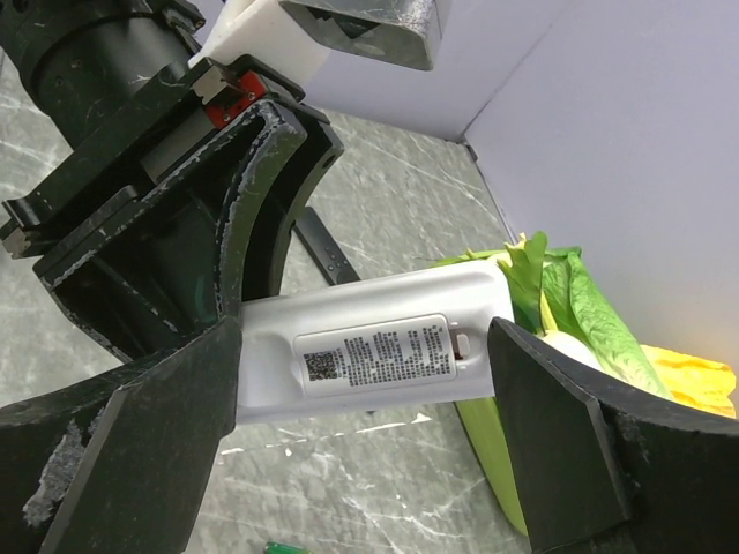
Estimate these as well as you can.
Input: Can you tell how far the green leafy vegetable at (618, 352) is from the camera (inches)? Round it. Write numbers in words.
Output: nineteen inches
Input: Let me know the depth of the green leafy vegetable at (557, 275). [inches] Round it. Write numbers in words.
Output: twenty inches
